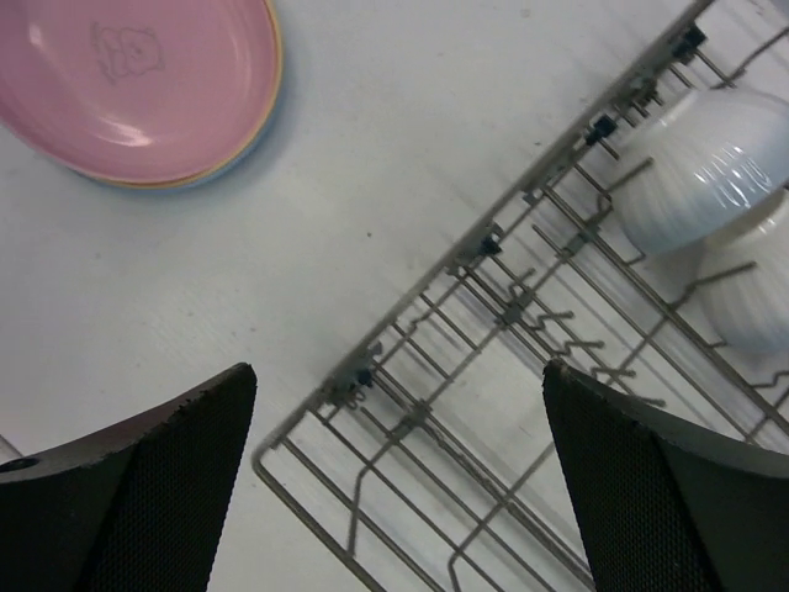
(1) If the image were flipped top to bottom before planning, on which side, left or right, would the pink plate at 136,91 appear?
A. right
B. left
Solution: B
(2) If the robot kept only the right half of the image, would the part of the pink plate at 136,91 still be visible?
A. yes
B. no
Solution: B
